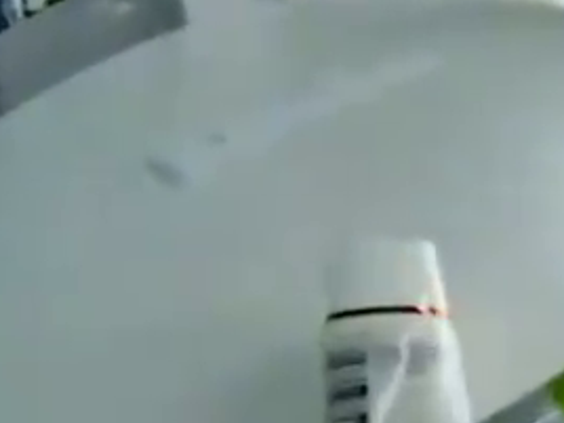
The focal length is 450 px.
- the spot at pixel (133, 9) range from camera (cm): 85.2
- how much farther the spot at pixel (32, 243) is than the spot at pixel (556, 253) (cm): 10.2
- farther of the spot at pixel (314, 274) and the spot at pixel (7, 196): spot at pixel (7, 196)
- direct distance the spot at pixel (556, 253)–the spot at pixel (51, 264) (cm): 27.6
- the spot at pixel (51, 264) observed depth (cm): 24.9
